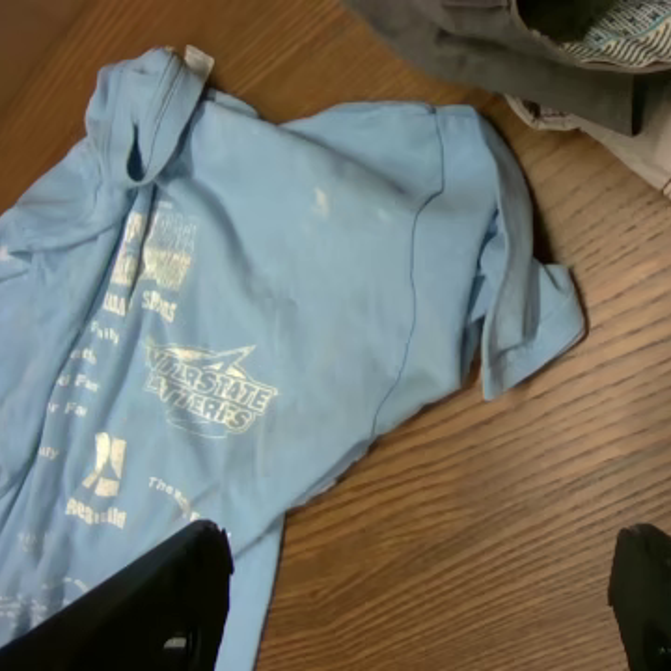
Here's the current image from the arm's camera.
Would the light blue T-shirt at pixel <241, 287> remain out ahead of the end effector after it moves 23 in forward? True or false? false
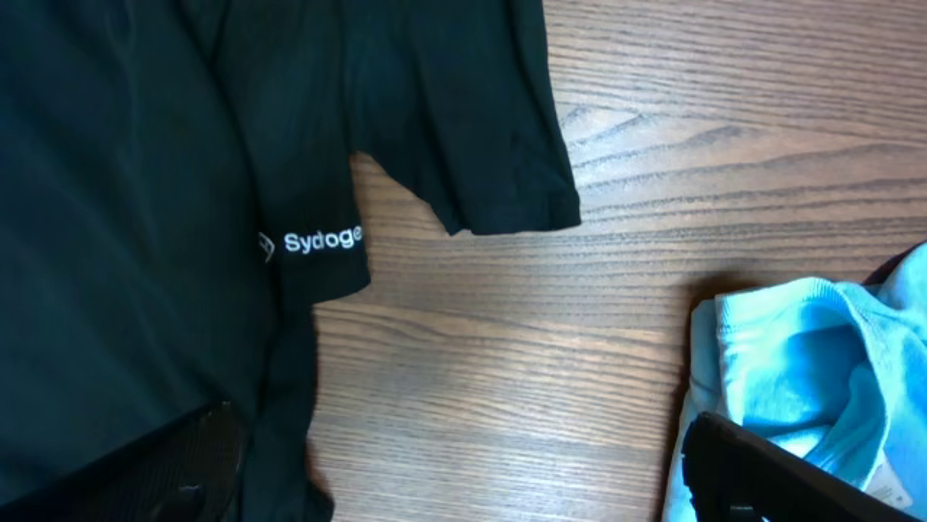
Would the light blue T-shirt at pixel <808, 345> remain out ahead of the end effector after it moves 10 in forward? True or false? false
